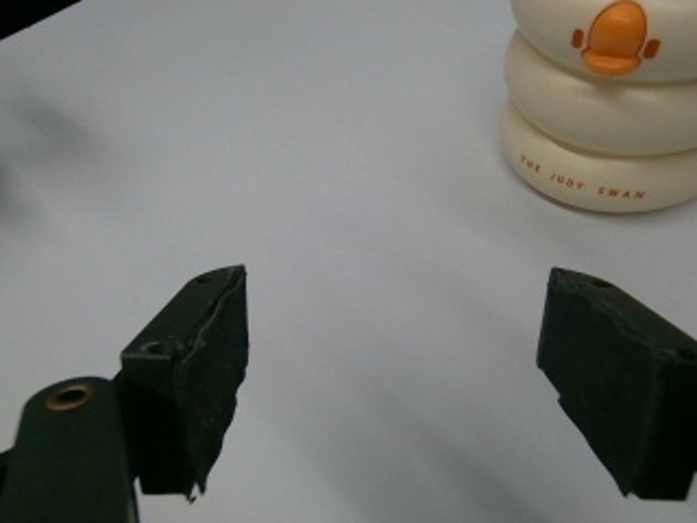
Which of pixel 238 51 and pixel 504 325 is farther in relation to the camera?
pixel 238 51

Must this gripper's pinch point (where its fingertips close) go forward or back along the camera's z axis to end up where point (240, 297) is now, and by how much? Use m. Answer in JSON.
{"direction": "back", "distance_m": 0.018}

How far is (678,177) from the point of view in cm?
18.5

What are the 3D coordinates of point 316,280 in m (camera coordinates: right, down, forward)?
(-0.015, 0.009, 0.218)

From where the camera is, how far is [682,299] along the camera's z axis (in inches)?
7.01

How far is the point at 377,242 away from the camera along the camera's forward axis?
0.224 m

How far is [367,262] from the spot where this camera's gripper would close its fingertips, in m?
0.107

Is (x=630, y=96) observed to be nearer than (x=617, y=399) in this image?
No

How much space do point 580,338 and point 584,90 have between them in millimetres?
122

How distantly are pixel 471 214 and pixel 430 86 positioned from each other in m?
0.111

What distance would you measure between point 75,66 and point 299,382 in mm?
389

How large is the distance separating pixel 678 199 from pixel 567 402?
0.149 m

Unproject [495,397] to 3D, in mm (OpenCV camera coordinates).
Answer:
(53, 49, 170)

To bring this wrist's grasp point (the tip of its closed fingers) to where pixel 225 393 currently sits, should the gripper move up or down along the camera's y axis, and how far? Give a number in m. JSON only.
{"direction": "down", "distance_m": 0.017}

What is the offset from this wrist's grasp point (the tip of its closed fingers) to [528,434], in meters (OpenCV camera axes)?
(0.052, 0.052, 0.047)

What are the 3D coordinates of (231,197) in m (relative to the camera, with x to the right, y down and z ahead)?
(-0.066, -0.036, 0.266)

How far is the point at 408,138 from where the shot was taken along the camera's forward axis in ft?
0.878

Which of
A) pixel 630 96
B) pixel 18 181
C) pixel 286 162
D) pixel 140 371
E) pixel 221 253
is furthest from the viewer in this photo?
pixel 18 181

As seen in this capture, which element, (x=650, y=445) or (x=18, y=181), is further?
(x=18, y=181)

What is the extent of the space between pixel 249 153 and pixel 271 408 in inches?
6.44

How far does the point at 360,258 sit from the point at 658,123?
127 millimetres

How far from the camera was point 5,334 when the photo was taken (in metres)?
0.237

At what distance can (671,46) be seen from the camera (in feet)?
0.480

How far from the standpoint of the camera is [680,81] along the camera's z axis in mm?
156

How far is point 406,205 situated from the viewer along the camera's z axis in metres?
0.236

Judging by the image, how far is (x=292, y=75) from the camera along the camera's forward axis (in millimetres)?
335

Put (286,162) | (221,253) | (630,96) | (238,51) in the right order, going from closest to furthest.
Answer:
(630,96) < (221,253) < (286,162) < (238,51)
